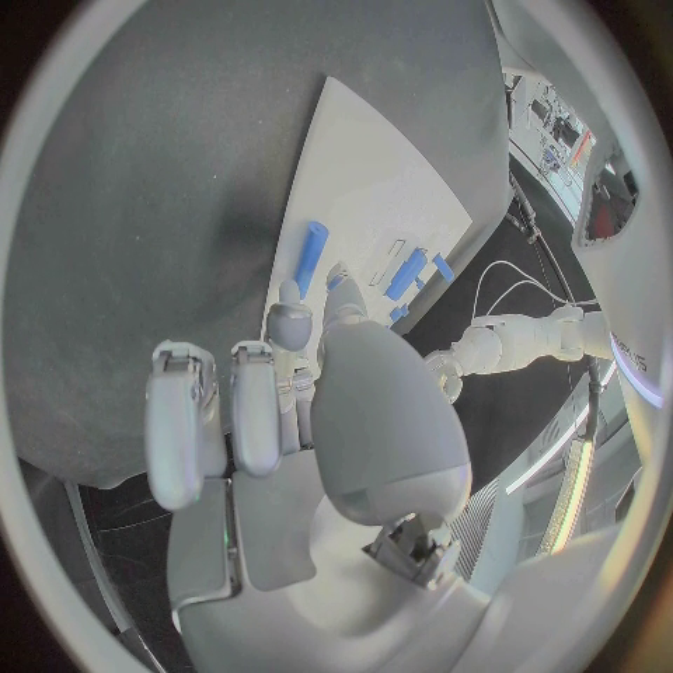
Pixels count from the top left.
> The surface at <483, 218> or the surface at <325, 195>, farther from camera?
I'd go with the surface at <483, 218>.
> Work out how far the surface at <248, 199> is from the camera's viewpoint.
Looks like 8.6 centimeters.
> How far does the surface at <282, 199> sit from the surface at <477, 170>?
27.2 centimeters
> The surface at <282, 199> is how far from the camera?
9.9 centimeters.
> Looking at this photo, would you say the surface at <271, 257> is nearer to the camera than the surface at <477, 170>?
Yep.
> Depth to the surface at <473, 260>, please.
62.1 centimeters from the camera.
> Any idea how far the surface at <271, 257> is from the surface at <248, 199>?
About 4.1 centimeters, straight-line.
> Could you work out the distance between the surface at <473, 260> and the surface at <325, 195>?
My estimate is 80.3 centimeters.
